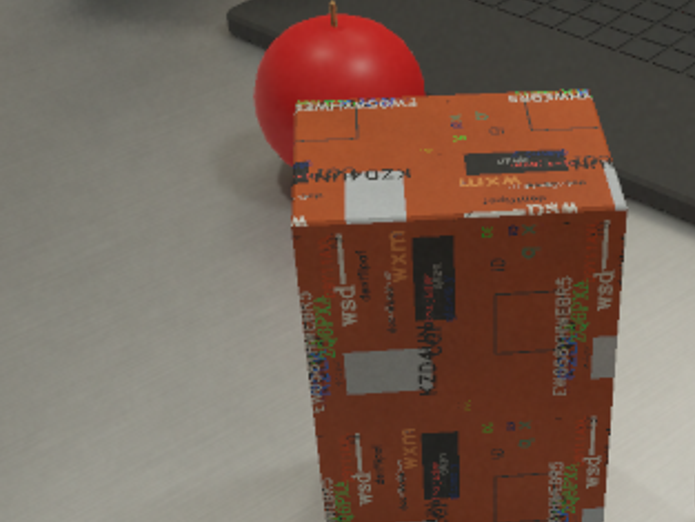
In the real scene, the box at (458, 329) and point (629, 436) are separated by 130 mm, point to point.
Point (629, 436) has a depth from the camera of 442 mm.
The picture puts the box at (458, 329) at a depth of 340 mm.
Depth-wise, of point (525, 372) and point (380, 52), the nearer is point (525, 372).
The camera is separated from point (232, 416) by 466 mm.
The vector from point (525, 372) to point (527, 483) has a length of 42 mm.
Of point (527, 483) and point (627, 418), the one farther from the camera is point (627, 418).
